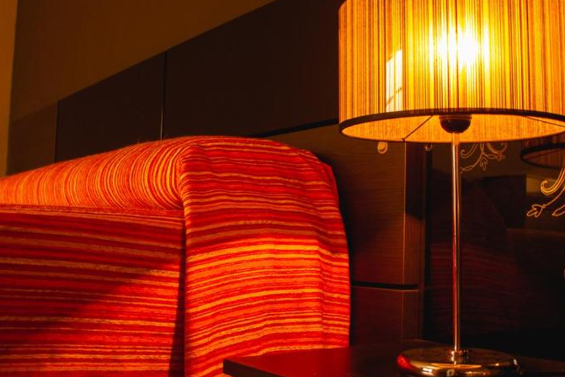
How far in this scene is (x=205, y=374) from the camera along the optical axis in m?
1.12

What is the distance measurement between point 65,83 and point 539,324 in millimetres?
2925

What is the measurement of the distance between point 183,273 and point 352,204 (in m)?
0.44

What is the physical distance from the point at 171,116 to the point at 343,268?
3.60 feet

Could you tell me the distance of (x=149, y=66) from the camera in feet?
8.14

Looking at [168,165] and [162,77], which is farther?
[162,77]

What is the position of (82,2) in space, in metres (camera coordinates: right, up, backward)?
(-0.98, 0.91, -3.39)

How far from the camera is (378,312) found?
1.36 metres

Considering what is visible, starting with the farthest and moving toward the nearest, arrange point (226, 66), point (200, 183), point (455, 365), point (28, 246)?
point (226, 66) → point (200, 183) → point (28, 246) → point (455, 365)

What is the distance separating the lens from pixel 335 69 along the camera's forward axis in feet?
5.15

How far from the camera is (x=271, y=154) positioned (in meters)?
1.39

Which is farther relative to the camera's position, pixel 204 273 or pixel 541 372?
pixel 204 273

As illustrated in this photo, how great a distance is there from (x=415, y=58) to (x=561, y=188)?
1.22 ft

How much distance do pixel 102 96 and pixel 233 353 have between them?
6.30 ft

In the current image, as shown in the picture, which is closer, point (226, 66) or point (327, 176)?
point (327, 176)

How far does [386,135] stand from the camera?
1.11 meters

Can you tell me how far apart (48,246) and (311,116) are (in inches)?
30.1

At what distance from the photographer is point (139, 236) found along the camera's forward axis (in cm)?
115

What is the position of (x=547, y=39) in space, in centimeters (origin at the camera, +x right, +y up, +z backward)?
(35, 20, -88)

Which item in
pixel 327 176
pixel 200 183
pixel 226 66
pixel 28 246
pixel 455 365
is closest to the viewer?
pixel 455 365

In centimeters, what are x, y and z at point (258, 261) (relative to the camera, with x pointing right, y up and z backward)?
(-4, -14, -125)

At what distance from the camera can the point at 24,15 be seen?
406cm

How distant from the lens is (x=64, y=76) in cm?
349
